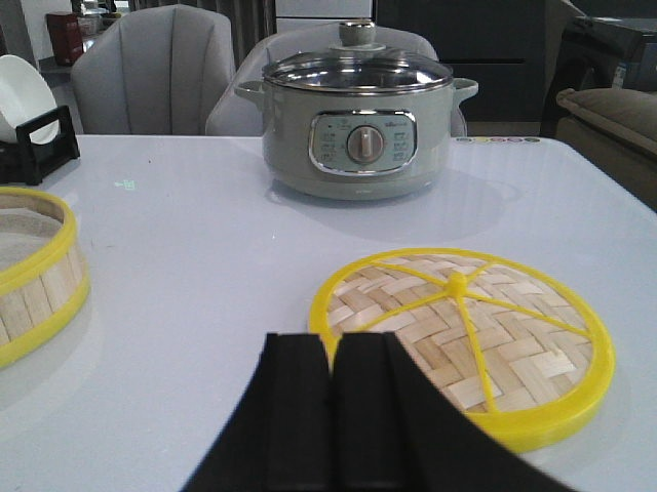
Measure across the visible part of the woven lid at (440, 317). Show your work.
Real size ~ 21.6 cm
Opposite edges: (344, 268), (601, 399)
Size in the image = sqrt((601 - 344)**2 + (399 - 268)**2) = 288 px
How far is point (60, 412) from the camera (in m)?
0.33
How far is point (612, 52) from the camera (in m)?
1.74
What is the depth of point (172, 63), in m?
1.49
